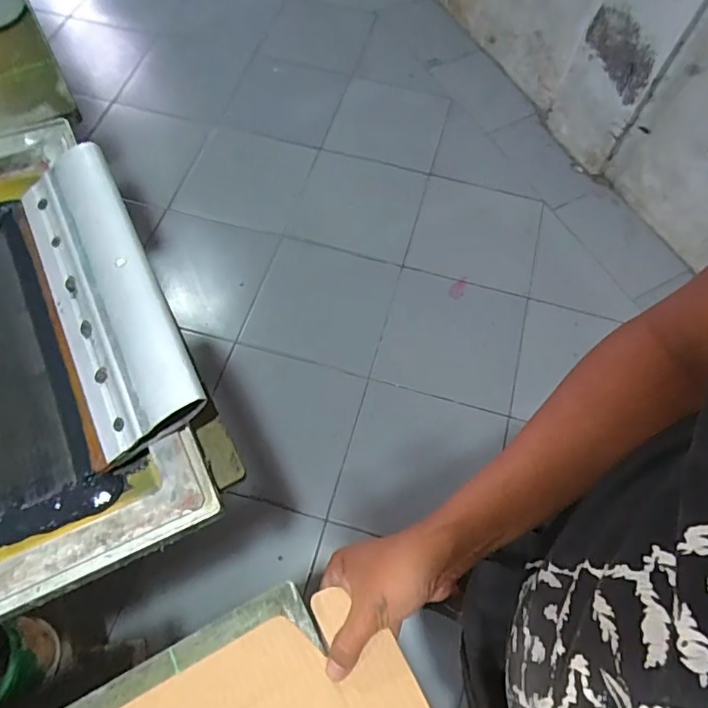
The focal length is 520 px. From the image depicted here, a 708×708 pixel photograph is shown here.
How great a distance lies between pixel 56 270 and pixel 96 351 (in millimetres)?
98

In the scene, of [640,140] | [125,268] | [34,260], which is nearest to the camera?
[125,268]

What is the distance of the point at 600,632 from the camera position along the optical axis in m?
0.261

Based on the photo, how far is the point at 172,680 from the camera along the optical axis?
14.43 inches

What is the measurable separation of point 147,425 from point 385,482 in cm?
104.9

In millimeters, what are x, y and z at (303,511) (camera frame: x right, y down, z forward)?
(-129, 403, 1319)

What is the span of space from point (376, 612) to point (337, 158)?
66.22 inches

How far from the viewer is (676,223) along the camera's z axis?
1586 millimetres

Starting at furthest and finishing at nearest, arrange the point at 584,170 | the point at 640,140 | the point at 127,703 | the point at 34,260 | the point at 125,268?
the point at 584,170 > the point at 640,140 > the point at 34,260 > the point at 125,268 > the point at 127,703

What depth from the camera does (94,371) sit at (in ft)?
1.417

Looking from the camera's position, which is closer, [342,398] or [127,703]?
[127,703]

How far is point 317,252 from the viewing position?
60.77 inches

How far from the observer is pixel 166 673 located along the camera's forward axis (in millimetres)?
369

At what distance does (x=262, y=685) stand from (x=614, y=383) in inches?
12.90

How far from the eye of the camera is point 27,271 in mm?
487

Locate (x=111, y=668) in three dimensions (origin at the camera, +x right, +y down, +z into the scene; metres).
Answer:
(-0.509, 0.659, 1.084)

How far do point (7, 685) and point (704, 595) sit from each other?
1.014 metres

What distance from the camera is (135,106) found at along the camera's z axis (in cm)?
194.2

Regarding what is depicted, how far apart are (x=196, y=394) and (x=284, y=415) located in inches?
41.13

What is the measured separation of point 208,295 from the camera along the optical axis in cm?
157.9

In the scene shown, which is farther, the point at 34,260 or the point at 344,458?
the point at 344,458

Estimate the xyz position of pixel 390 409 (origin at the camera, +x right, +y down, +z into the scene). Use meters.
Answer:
(0.101, 0.153, 1.426)

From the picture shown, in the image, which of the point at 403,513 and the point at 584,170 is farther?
the point at 584,170
